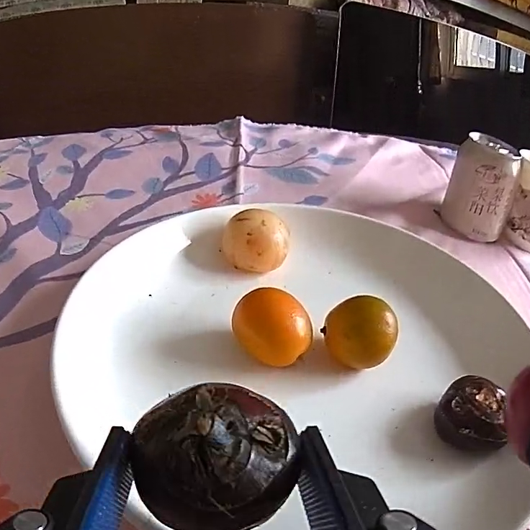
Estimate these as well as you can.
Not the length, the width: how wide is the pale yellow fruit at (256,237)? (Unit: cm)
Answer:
4.1 cm.
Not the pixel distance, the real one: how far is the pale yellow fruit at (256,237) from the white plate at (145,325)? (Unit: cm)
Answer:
8.6 cm.
